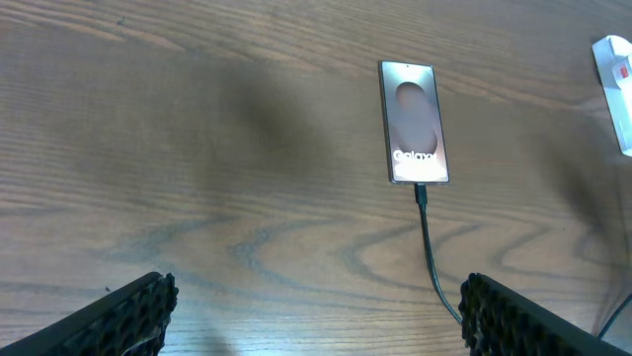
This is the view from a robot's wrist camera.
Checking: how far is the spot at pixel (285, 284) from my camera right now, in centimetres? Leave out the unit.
31.9
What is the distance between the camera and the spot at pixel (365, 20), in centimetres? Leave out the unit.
43.2
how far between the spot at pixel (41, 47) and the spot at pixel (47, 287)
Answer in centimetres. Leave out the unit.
22.7
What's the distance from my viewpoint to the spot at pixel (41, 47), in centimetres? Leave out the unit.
30.9
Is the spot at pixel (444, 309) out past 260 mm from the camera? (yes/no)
Yes.
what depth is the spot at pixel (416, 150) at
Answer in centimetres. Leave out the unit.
39.7
